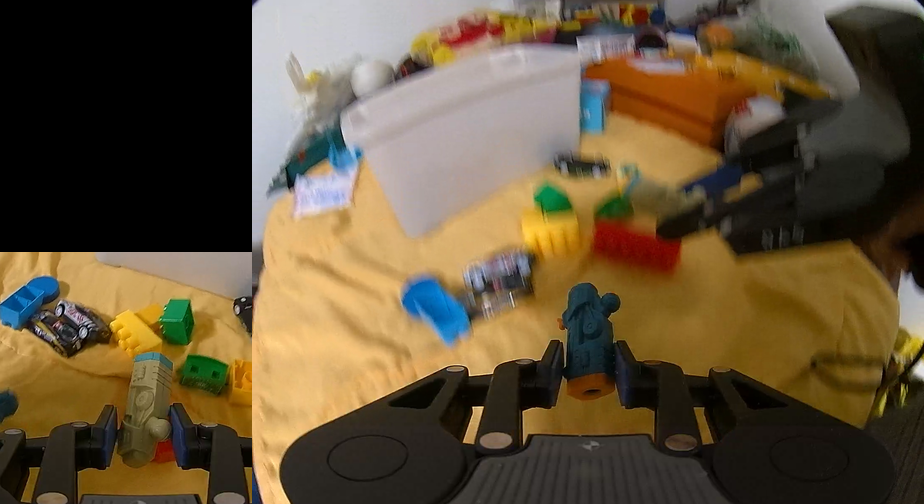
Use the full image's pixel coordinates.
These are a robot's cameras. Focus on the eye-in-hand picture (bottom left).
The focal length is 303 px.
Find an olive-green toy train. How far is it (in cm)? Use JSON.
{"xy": [148, 389], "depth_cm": 13.7}
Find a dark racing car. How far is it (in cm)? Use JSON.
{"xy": [69, 328], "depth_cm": 25.7}
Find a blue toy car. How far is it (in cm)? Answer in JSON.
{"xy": [28, 303], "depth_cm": 26.7}
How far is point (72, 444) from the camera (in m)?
0.082
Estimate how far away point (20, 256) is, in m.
0.347
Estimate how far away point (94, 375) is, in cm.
24.2
